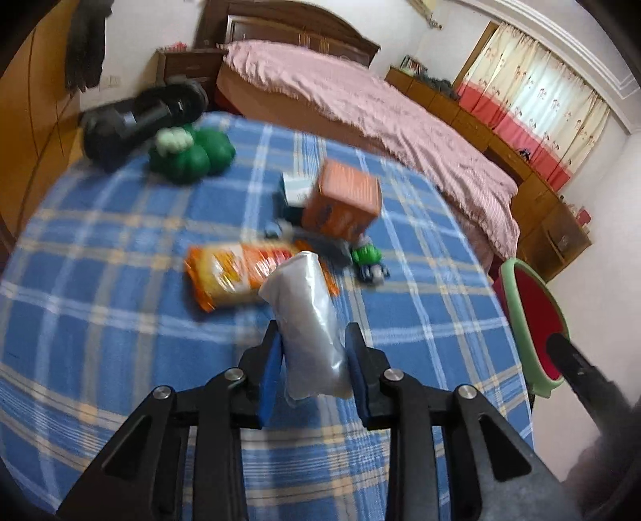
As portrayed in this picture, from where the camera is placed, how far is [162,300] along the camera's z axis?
138 mm

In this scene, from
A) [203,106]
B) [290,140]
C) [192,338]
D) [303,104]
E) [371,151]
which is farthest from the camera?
[303,104]

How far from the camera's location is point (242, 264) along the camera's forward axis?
0.152m

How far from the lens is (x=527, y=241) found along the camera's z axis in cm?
189.0

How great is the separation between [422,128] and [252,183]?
4.167 feet

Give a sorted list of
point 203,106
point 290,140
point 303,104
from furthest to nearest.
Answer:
1. point 303,104
2. point 290,140
3. point 203,106

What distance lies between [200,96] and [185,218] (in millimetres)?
182

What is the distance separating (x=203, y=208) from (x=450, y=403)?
0.716ft

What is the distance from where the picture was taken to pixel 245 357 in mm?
89

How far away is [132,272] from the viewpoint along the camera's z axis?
0.457 ft

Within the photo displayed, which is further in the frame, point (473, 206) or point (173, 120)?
point (473, 206)

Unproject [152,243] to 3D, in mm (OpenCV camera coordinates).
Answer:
(-126, -17, 158)

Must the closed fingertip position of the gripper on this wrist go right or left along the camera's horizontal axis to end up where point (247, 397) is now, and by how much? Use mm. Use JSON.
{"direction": "left", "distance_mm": 23}

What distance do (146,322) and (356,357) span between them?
0.128 m

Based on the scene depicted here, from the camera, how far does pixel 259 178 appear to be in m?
0.247

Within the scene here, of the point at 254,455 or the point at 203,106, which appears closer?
the point at 254,455

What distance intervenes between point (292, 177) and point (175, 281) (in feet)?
0.482

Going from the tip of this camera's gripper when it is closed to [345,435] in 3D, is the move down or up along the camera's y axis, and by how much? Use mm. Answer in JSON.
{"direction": "down", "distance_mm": 71}

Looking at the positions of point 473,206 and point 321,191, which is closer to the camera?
point 321,191

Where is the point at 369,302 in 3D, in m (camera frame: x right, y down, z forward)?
(0.043, 0.031, 0.197)

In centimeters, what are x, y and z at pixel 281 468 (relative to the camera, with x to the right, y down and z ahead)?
(-2.1, 11.5, 10.3)

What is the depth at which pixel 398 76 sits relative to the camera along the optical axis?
2.495m

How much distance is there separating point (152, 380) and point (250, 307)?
0.271 feet

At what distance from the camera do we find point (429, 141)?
3.164 ft

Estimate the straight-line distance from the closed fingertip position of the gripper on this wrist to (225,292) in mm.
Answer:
59

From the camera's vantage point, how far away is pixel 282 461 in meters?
0.106

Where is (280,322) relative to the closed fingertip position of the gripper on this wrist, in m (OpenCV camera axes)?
(-0.017, -0.009, -0.021)
